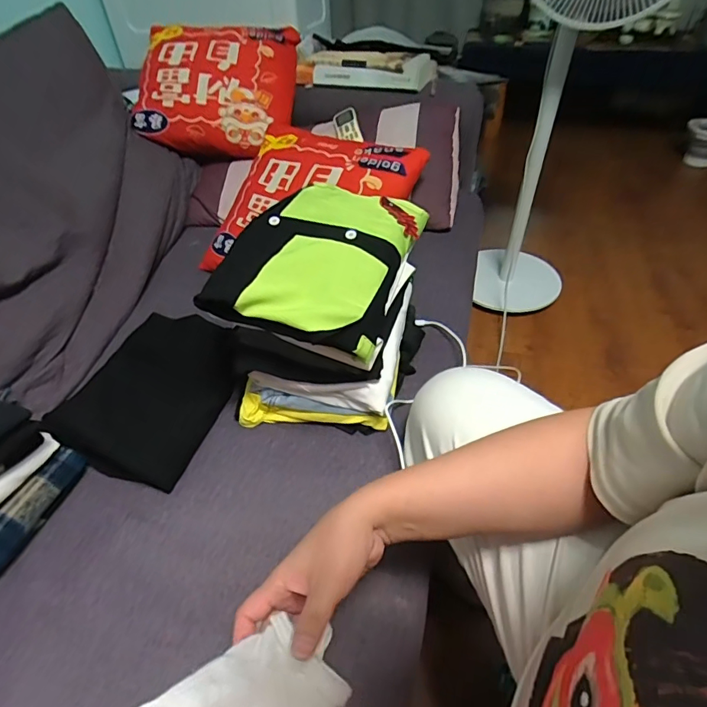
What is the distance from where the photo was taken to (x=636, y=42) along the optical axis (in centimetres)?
182.5

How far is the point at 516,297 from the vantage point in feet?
4.80

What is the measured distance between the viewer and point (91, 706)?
45.9cm

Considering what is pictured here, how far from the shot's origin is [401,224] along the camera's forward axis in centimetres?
64.6

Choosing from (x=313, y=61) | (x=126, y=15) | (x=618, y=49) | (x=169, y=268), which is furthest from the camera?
(x=618, y=49)

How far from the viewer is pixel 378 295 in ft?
1.85

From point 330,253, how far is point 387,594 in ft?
1.34

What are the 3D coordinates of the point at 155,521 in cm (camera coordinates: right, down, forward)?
(-25.5, 21.7, 59.9)

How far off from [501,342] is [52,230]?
3.667 feet

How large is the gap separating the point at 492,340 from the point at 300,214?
894mm

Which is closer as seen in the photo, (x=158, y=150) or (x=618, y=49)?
(x=158, y=150)

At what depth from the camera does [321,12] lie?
1.32 metres

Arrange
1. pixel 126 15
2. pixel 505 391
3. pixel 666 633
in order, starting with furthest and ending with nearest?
pixel 126 15 → pixel 505 391 → pixel 666 633

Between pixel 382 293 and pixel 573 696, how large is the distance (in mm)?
416

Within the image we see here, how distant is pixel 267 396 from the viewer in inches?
26.51

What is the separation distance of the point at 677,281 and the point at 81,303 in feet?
5.85

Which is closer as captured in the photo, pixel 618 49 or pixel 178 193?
pixel 178 193

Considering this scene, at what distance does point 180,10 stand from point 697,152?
82.87 inches

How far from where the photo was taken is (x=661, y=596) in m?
0.23

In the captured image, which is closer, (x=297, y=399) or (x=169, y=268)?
(x=297, y=399)

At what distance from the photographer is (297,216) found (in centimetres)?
62.5

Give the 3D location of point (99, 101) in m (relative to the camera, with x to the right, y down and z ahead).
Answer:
(-0.515, -0.510, 0.943)

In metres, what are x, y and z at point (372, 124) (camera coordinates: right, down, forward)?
(0.041, -0.499, 1.014)
